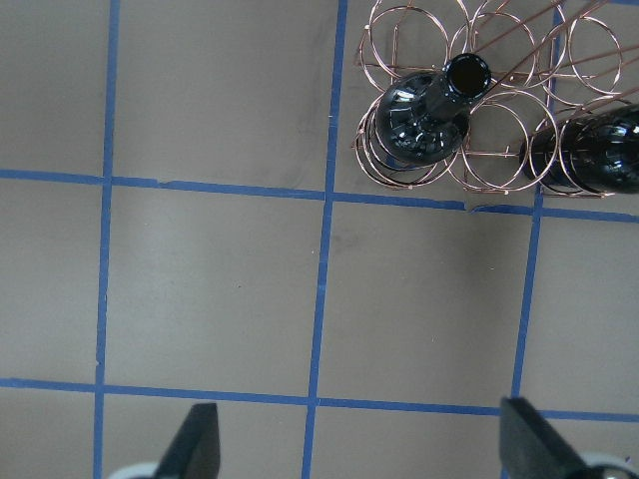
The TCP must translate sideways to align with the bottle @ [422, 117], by 5.9 centimeters to the right.
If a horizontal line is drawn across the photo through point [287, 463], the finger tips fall above it.
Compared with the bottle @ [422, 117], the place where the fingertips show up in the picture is lower.
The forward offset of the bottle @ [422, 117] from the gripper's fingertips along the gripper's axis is 17.9 centimeters.
